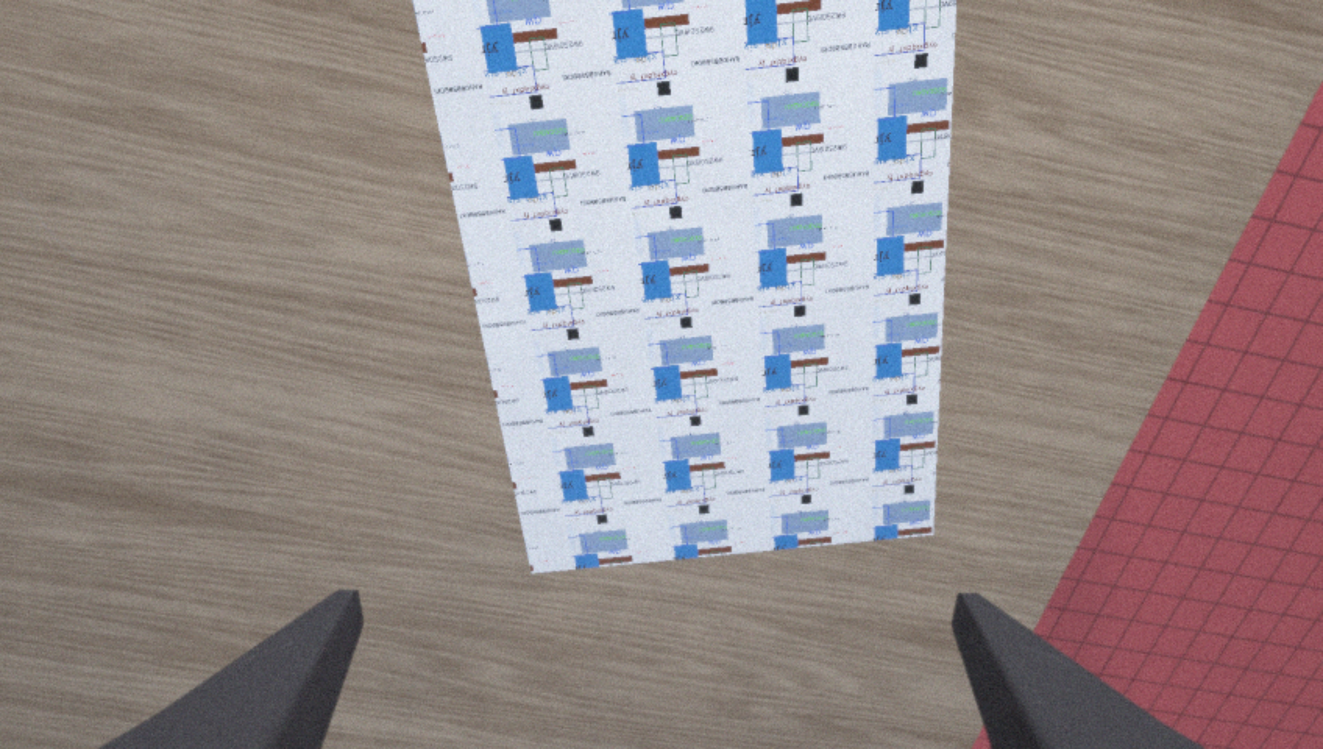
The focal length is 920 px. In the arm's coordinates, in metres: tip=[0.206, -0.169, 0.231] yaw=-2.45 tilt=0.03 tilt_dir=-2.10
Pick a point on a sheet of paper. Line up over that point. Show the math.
Sheet of paper: pixel (704, 262)
Spot straight below the gripper: (641, 115)
Error right in the picture ≈ 0.027 m
Error up in the picture ≈ -0.064 m
Picture right, in the arm's axes = (cos(yaw), sin(yaw)) = (cos(-2.45), sin(-2.45)) = (-0.770, -0.638)
Picture up, in the arm's axes = (-sin(yaw), cos(yaw)) = (0.638, -0.770)
Move = error right × picture right + error up × picture up = 0.027 × (-0.770, -0.638) + (-0.064) × (0.638, -0.770) = (-0.062, 0.032) m
Goal = tip + move = (0.206, -0.169) + (-0.062, 0.032) = (0.144, -0.137) m
Length of the move = √((-0.062)² + 0.032²) = 0.070 m
Lined up already (within 0.02 m)? 0.070 ≥ 0.02, so no
